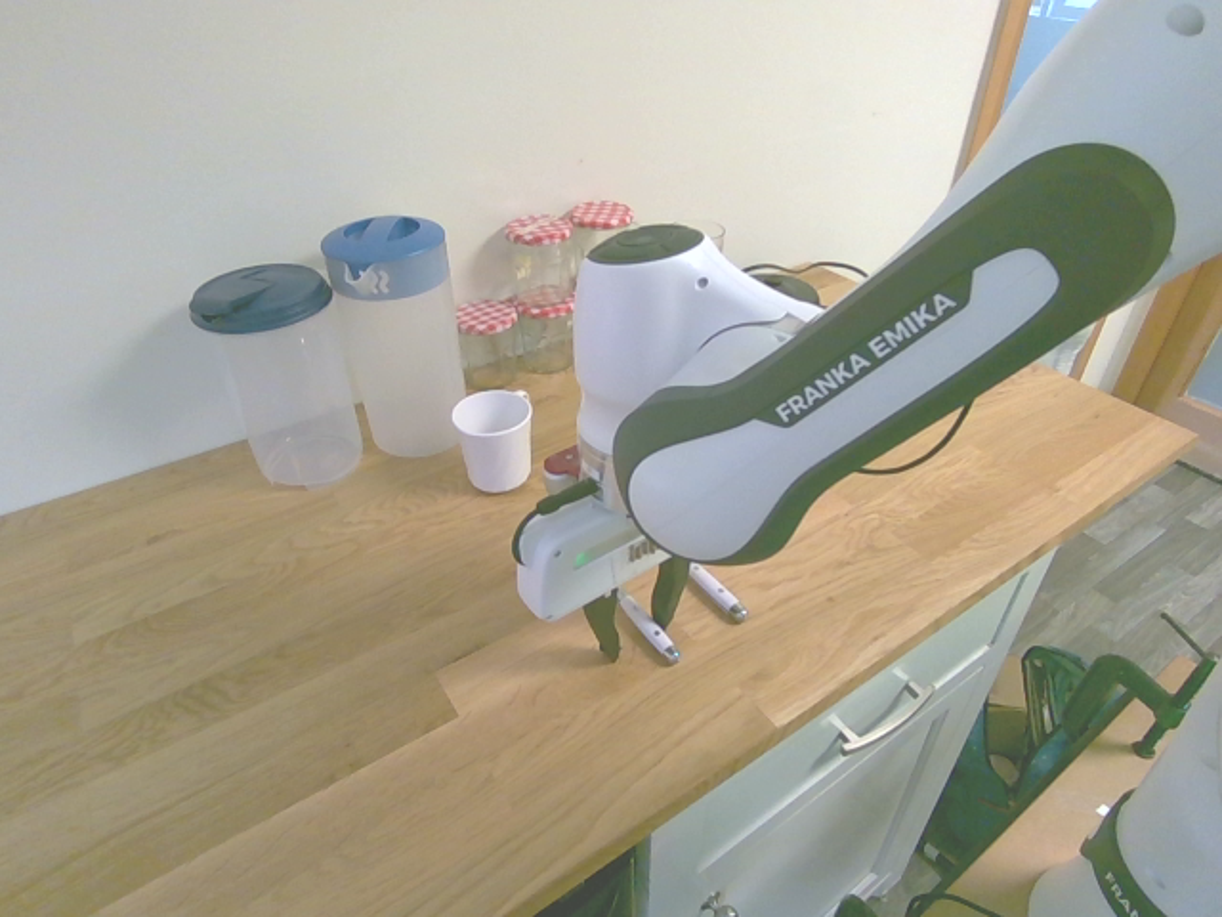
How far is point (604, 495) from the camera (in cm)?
49.6
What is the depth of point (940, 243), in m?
0.27
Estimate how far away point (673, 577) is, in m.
0.61
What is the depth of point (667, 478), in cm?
34.8
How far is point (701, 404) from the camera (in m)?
0.34
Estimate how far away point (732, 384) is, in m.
0.34
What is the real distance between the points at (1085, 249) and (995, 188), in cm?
3.7
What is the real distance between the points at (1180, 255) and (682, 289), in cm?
22.0
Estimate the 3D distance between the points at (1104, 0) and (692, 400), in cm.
21.1
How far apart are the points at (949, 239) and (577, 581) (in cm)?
33.2
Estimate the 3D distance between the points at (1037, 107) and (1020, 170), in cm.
3.1
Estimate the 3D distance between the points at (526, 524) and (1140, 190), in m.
0.35
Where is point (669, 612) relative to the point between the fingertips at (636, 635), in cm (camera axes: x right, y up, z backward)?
2.8, 2.0, 0.0
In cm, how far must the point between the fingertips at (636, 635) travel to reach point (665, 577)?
5.9
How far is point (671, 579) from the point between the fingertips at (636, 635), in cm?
6.2
